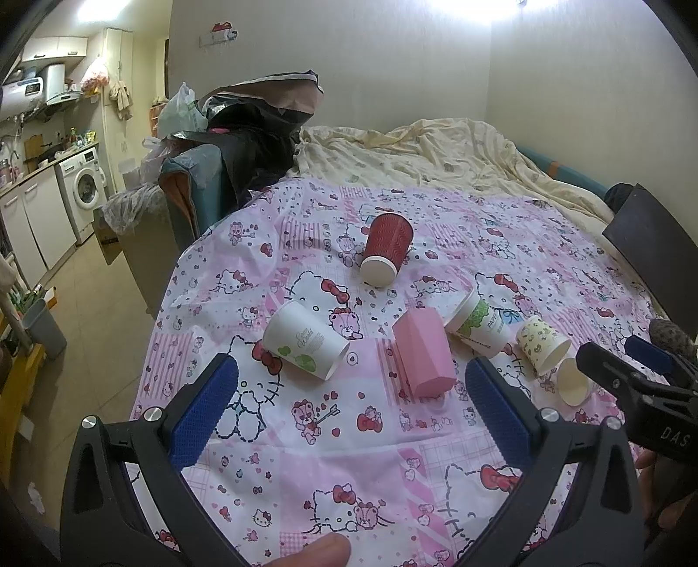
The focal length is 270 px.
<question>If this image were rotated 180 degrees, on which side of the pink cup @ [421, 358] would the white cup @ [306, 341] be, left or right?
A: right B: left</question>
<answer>A</answer>
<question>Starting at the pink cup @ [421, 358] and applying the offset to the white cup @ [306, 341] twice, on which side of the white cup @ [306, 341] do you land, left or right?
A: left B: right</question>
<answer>A</answer>
